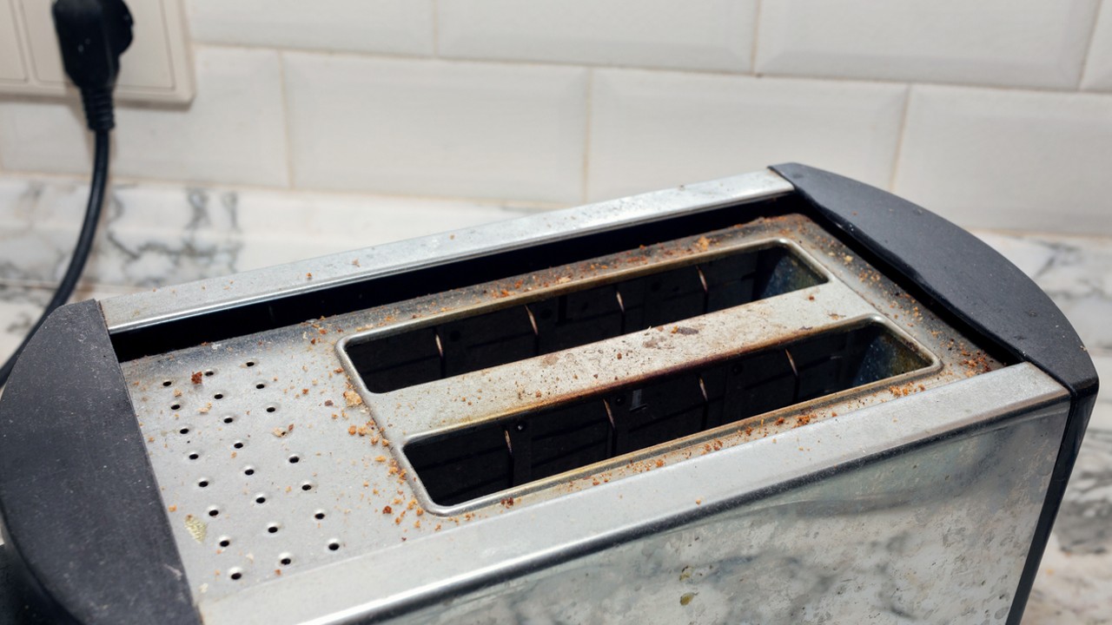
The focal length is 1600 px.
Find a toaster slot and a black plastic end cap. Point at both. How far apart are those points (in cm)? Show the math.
Toaster slot: at (653, 411), depth ≈ 47.0 cm
Black plastic end cap: at (952, 273), depth ≈ 46.9 cm
Gap in the image plane ≈ 9.7 cm
Depth gap = 47.0 - 46.9 = 0.1 cm
Distance = √(gap in the image plane² + depth gap²) = √(9.7² + 0.1²) = 9.7 cm
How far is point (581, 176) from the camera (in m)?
0.666
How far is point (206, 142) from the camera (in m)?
0.662
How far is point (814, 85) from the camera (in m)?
0.637
